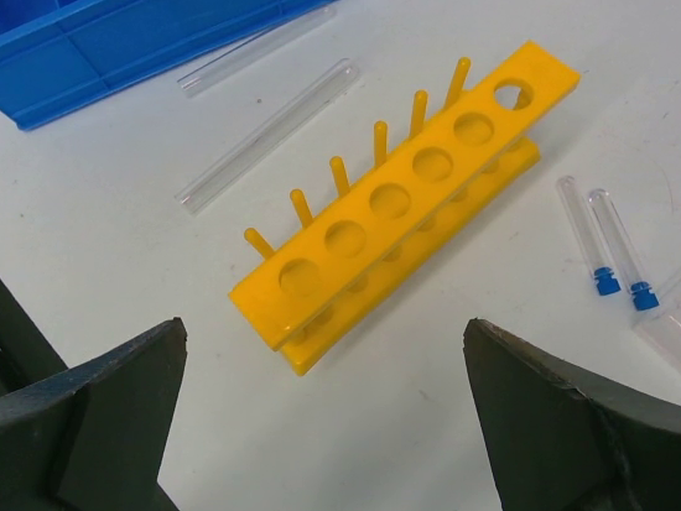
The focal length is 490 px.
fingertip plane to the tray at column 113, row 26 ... 12 inches
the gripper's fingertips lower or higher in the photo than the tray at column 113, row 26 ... Lower
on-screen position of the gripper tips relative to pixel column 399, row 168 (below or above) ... Below
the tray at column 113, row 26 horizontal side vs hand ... Left
